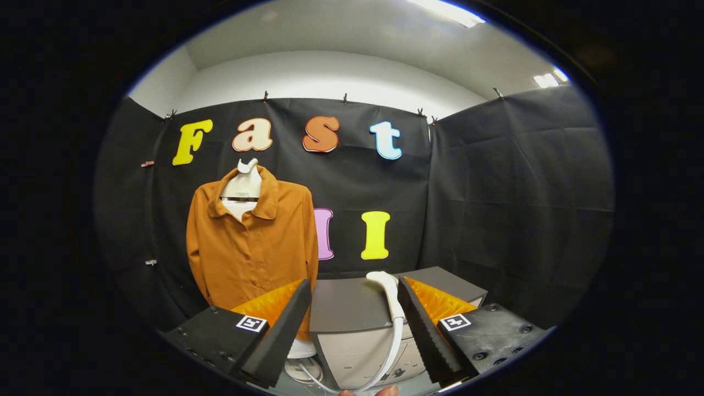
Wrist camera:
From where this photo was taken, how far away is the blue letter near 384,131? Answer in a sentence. The distance from the camera to the blue letter near 384,131 is 1.024 m.
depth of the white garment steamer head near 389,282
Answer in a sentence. Along the camera's viewing axis, the white garment steamer head near 389,282 is 0.505 m out.
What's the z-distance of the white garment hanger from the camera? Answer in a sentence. The depth at the white garment hanger is 0.478 m.
